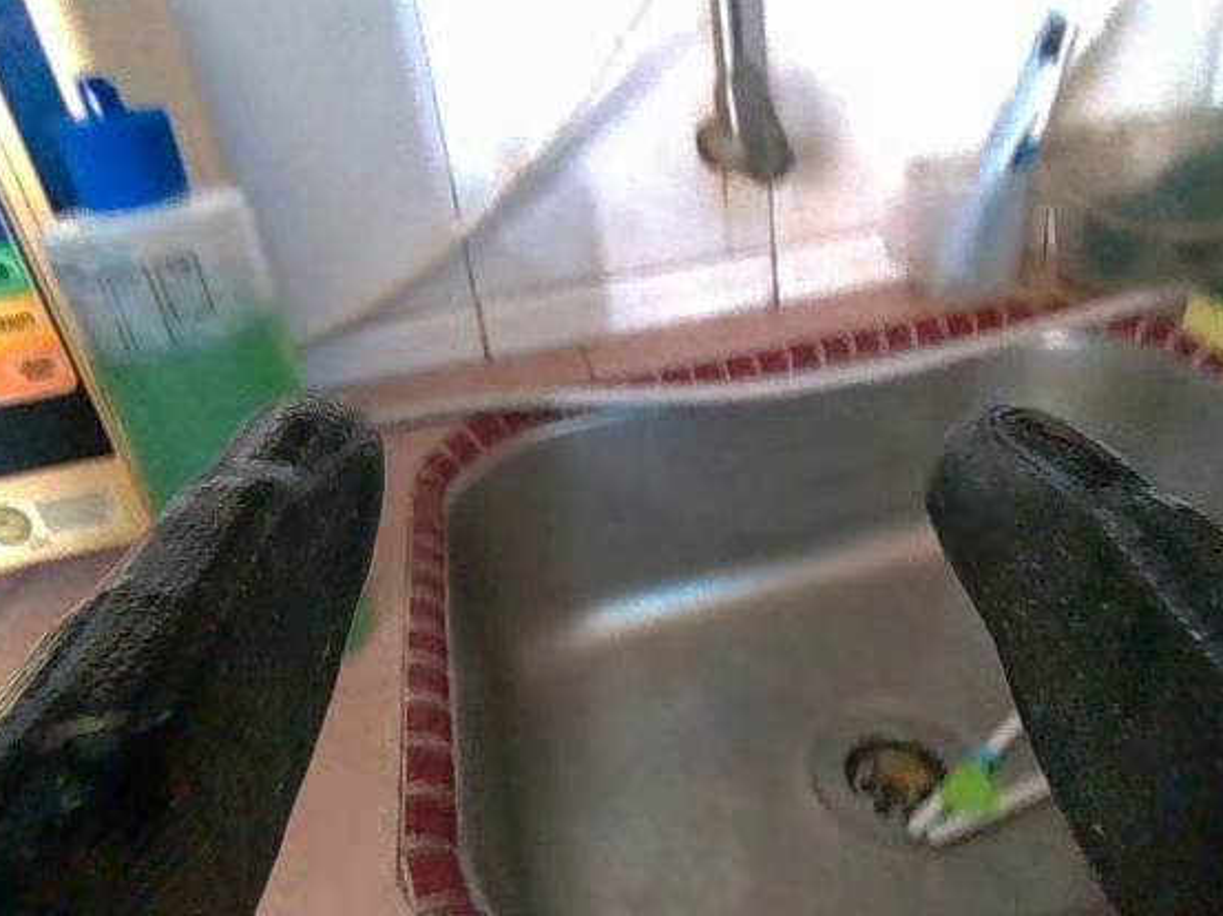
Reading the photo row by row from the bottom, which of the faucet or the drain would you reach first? the drain
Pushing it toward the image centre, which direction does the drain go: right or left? left
